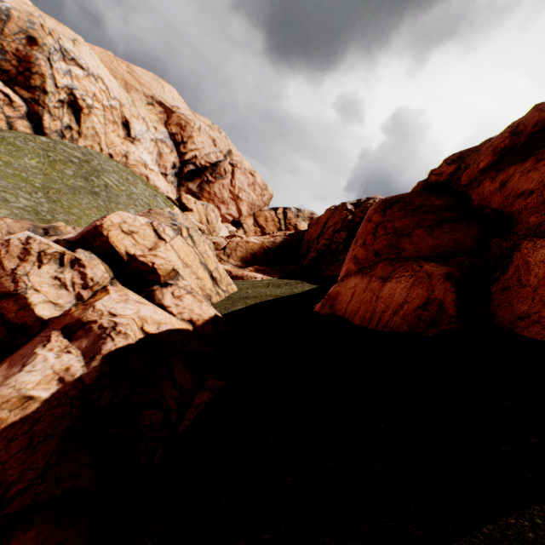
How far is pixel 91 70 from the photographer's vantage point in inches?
1378

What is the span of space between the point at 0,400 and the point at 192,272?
1211cm

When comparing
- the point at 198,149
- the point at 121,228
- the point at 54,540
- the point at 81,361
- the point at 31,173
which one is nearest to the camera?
the point at 54,540

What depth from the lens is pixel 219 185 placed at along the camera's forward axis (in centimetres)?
5900

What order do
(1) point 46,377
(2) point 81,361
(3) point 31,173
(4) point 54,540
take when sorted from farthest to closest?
(3) point 31,173, (2) point 81,361, (1) point 46,377, (4) point 54,540

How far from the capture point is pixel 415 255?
1064 centimetres

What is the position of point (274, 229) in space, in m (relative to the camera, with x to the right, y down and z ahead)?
(0.48, -9.66, 61.22)

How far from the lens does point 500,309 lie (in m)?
7.36

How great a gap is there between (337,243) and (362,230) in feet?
57.2

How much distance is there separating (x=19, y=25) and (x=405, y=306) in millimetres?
45977

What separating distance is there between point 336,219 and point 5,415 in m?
31.1

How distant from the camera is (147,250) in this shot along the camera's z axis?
1619 cm

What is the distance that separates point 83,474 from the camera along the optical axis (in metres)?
7.02

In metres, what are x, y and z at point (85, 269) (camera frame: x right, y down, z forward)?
(-9.34, -0.15, 13.62)

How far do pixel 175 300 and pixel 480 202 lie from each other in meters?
14.7

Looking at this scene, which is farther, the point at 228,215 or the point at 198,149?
the point at 228,215

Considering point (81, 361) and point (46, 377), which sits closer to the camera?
point (46, 377)

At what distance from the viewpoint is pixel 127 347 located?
9914 mm

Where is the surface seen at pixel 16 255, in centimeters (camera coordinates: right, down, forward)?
(-1189, -81, 1266)

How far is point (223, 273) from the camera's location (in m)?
22.4

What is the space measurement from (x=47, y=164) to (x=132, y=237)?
19.8m

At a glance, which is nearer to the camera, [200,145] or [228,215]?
[200,145]

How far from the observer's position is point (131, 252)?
15484mm
